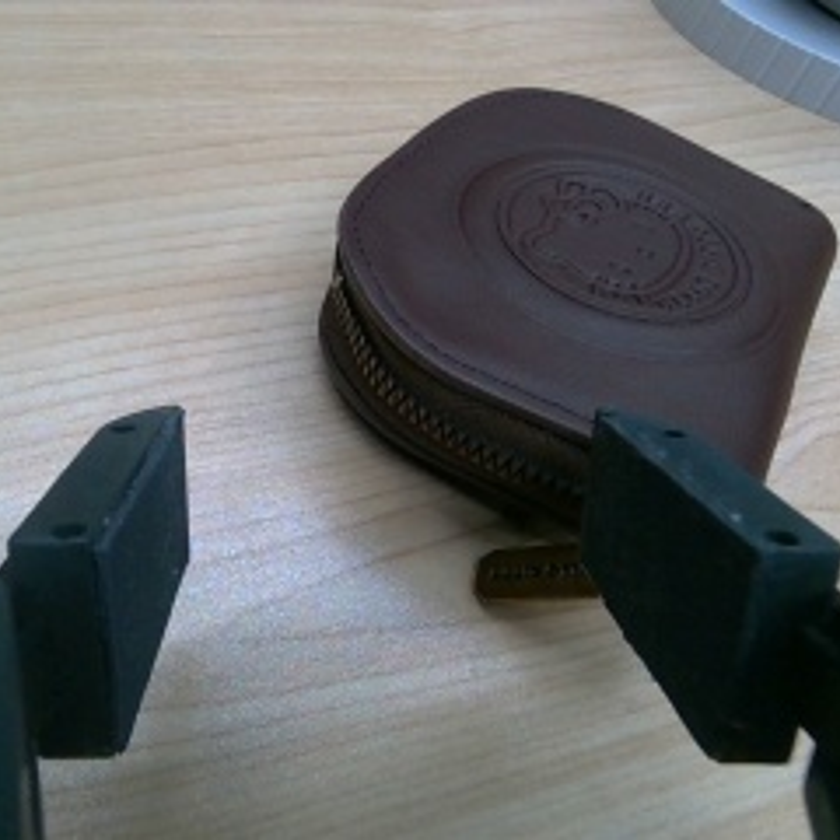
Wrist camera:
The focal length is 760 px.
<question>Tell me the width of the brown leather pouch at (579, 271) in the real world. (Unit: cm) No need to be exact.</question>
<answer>8 cm</answer>
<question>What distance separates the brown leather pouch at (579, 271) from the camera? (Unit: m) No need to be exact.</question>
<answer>0.14 m</answer>
